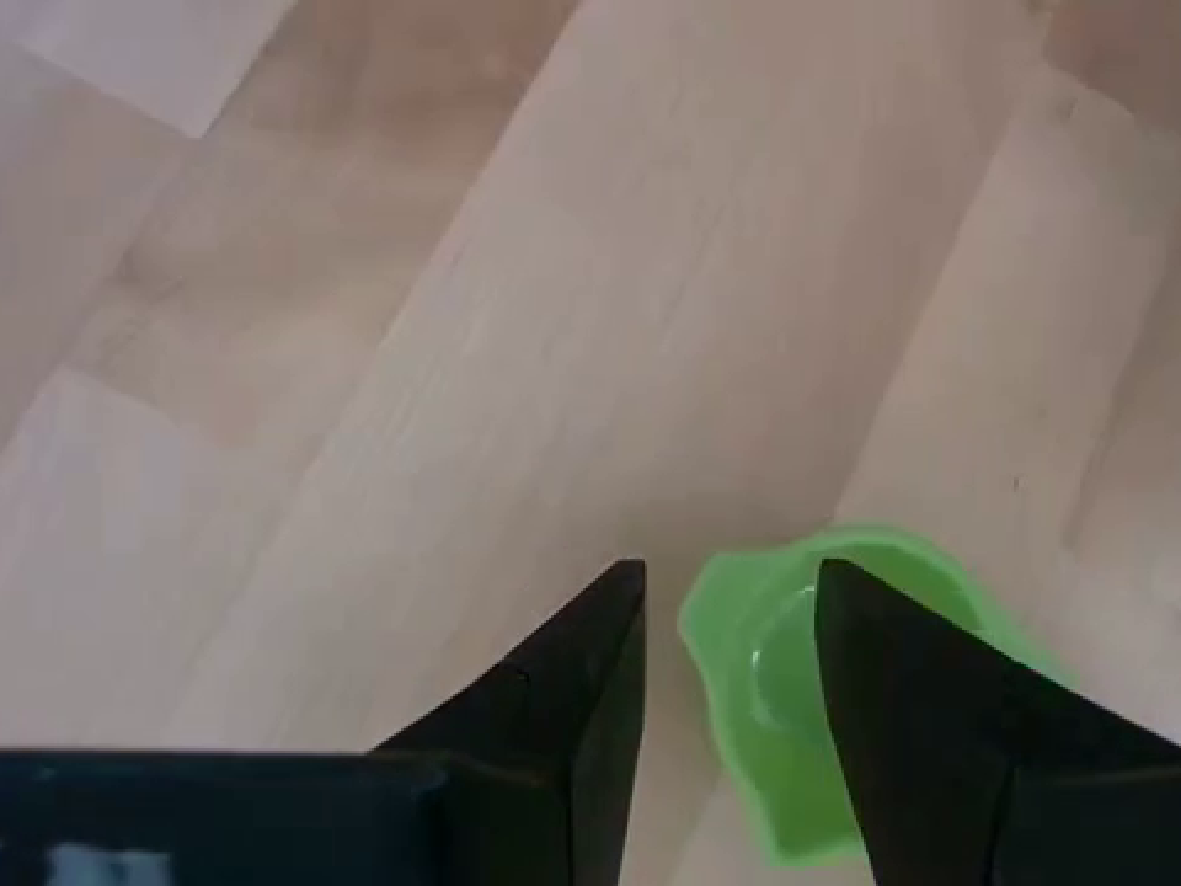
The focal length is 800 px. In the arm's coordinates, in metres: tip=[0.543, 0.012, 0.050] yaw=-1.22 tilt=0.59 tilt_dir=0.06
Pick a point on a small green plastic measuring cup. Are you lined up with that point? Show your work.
Small green plastic measuring cup: at (749, 611)
Spot straight below the gripper: (683, 596)
Gap right in the image: about 0.011 m
Gap up in the image: about -0.002 m
Image right, in the arm's axes = (cos(yaw), sin(yaw)) = (cos(-1.22), sin(-1.22)) = (0.344, -0.939)
Image up, in the arm's axes = (-sin(yaw), cos(yaw)) = (0.939, 0.344)
Move = gap right * image right + gap up * image up = 0.011 * (0.344, -0.939) + (-0.002) * (0.939, 0.344) = (0.002, -0.011) m
New position = tip + move = (0.543, 0.012) + (0.002, -0.011) = (0.545, 0.001) m
Distance to move = sqrt(0.002^2 + (-0.011)^2) = 0.011 m
Lined up (within 0.02 m)? 0.011 < 0.02, so yes
